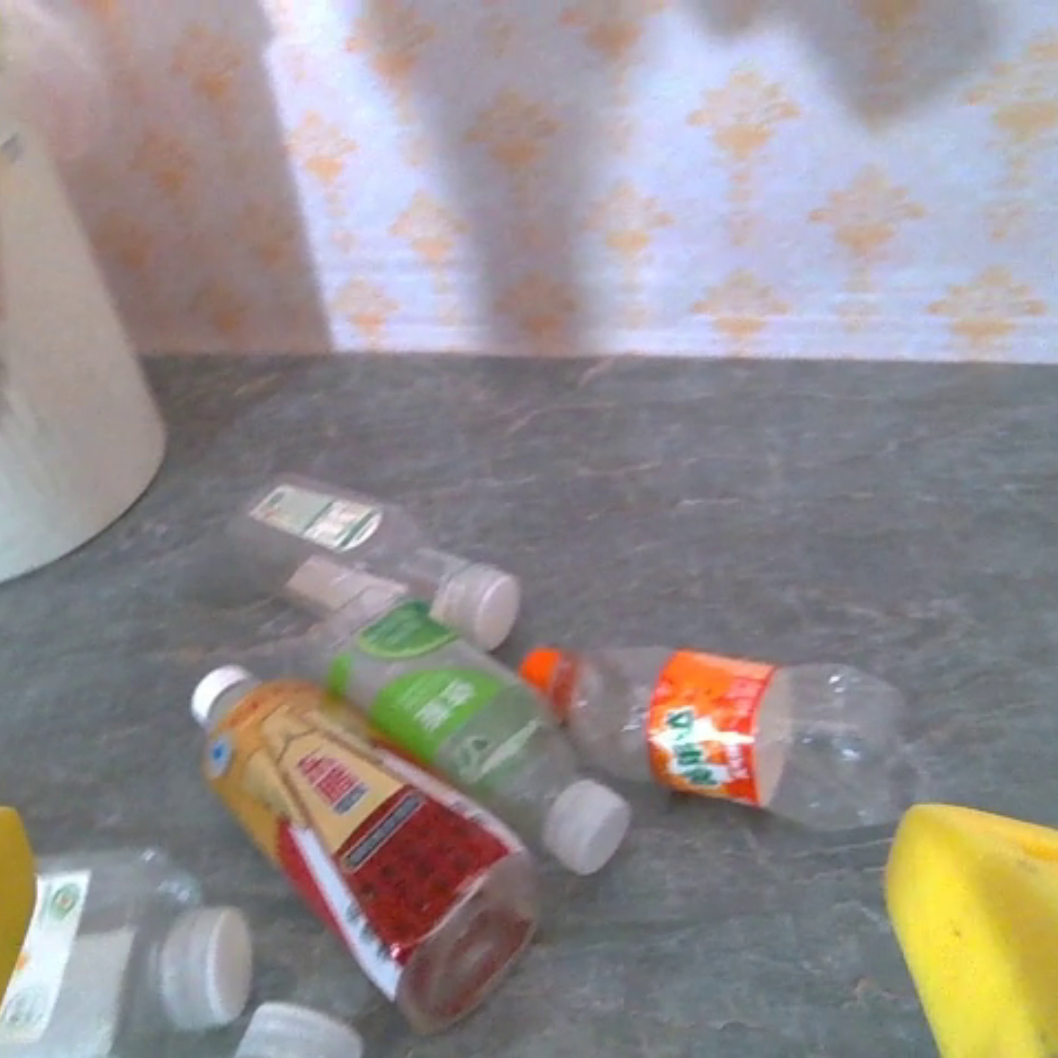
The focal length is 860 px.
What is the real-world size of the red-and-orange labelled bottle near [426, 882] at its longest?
Approx. 18.2 cm.
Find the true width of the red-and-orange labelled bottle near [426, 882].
Approx. 6.0 cm.
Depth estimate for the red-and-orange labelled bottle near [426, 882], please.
Approx. 28.6 cm.
